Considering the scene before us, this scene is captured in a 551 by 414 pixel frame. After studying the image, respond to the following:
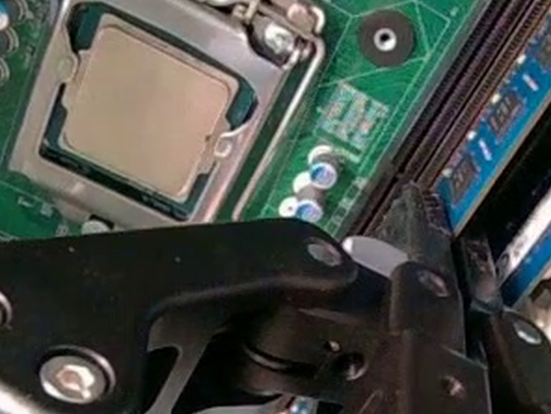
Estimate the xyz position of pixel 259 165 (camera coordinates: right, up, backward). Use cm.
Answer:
(-0.3, 0.9, -16.9)

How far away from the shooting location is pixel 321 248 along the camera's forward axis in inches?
4.63

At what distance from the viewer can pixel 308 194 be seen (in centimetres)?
17.3

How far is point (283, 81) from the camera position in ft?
0.523

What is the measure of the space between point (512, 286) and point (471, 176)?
2.5cm

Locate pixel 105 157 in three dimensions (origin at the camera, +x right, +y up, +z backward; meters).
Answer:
(-0.037, 0.010, -0.170)

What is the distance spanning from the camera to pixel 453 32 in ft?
0.507

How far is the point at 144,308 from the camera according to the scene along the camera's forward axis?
3.52 inches

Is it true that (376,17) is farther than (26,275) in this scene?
Yes

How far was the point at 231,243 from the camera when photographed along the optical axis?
0.109 meters

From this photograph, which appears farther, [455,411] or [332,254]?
[332,254]

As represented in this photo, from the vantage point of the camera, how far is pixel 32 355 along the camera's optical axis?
77mm

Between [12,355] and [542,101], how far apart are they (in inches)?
4.19

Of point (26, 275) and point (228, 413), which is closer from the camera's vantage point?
point (26, 275)

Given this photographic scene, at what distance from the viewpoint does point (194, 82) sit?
0.160 m

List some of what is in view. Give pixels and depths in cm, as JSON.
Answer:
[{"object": "square silver chip", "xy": [155, 101], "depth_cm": 16.3}]

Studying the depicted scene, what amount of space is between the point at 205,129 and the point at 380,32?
42 mm

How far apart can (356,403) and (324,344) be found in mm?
14
